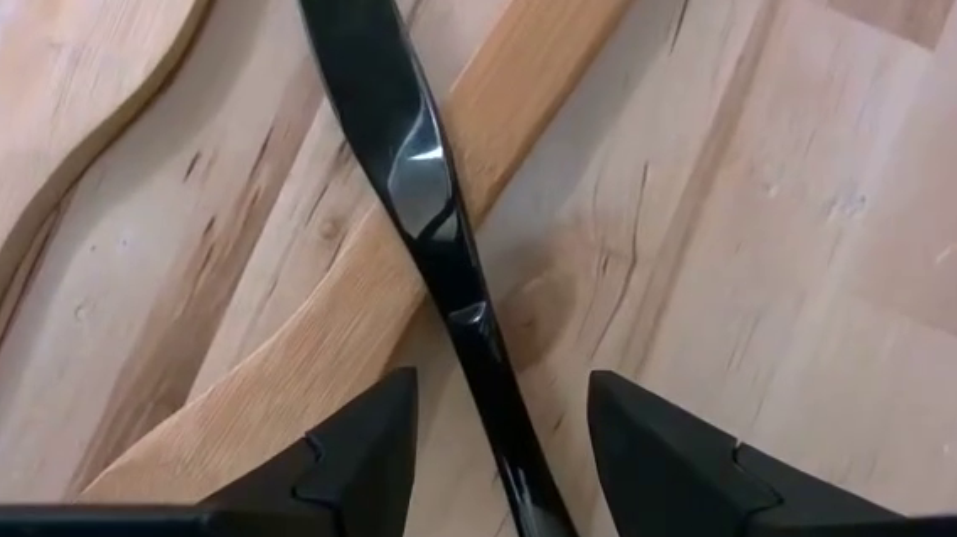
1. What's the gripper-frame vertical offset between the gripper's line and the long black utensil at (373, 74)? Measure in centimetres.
6.3 centimetres up.
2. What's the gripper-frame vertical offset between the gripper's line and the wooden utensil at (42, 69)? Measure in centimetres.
6.5 centimetres up.
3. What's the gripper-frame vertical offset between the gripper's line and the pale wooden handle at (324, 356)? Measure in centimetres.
0.2 centimetres up.
